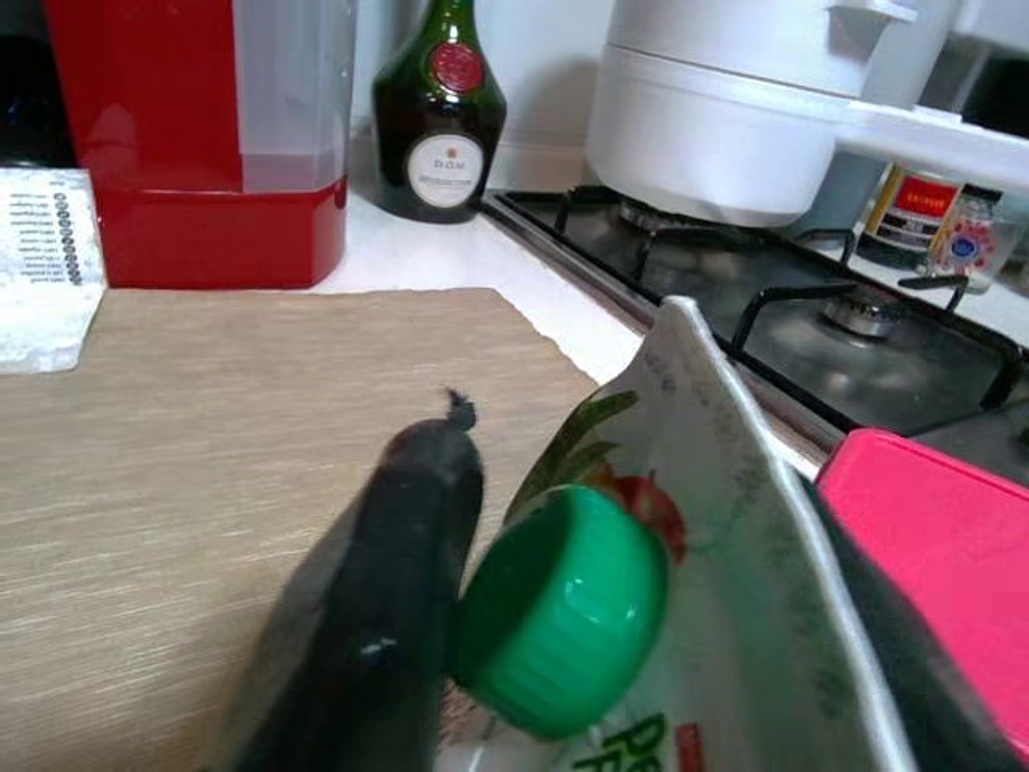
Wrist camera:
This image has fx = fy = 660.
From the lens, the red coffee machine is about 283 millimeters away.
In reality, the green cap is 21 millimeters wide.
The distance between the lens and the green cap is 67 millimeters.
